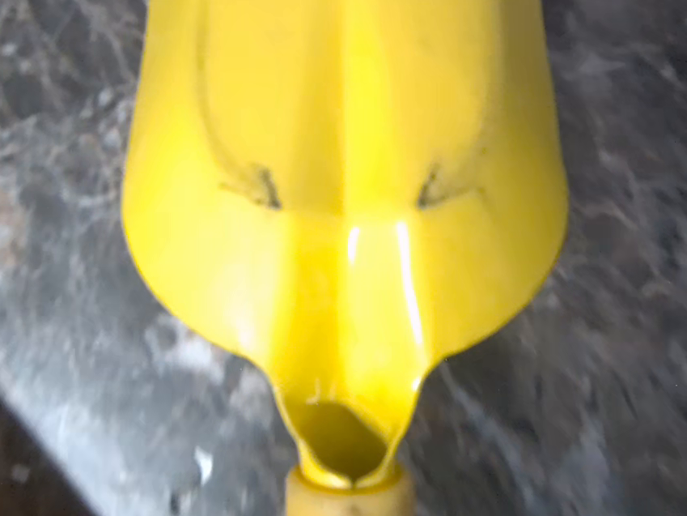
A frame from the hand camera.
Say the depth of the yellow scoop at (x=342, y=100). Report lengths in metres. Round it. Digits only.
0.08
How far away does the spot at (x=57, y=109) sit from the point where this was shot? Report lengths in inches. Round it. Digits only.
4
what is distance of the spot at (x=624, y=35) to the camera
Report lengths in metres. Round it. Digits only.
0.11
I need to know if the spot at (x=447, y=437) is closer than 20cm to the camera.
yes
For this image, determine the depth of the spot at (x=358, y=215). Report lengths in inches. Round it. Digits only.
3
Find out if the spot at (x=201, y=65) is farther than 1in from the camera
yes
